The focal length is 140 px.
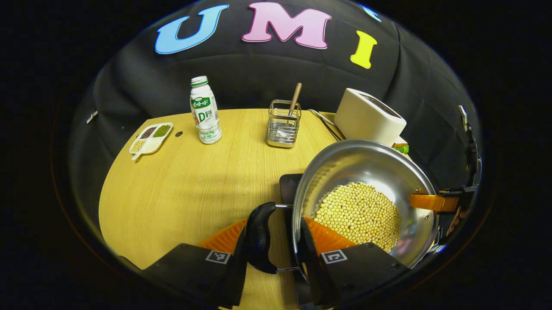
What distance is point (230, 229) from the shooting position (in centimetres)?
10.6

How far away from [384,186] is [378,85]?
700 mm

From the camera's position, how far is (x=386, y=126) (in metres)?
0.228

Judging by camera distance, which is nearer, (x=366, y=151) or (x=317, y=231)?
(x=317, y=231)

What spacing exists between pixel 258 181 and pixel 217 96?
486mm

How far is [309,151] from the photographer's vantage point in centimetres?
35.4

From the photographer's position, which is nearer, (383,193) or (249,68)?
(383,193)

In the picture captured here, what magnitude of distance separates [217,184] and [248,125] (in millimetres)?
250

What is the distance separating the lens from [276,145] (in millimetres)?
350

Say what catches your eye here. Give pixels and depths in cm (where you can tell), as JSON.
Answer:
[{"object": "small divided dish", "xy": [151, 137]}, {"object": "wooden utensil", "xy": [296, 96], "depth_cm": 34.1}, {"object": "drink bottle", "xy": [205, 111], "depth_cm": 27.7}, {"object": "steel pot", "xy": [366, 168], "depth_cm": 21.0}, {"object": "cooktop", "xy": [288, 187], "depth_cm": 20.8}, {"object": "round wooden table", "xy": [194, 185], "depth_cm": 25.7}]

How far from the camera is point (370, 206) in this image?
7.25 inches

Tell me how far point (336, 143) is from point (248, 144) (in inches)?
9.46

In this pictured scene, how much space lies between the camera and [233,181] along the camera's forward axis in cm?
27.6

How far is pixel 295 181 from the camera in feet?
0.712

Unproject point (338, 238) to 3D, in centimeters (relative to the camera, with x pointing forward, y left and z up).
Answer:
(8.4, -5.0, -7.3)

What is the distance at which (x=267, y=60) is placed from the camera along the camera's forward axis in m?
0.431

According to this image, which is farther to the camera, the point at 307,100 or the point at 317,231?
the point at 307,100

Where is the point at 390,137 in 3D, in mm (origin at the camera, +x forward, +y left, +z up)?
(244, -279, 59)
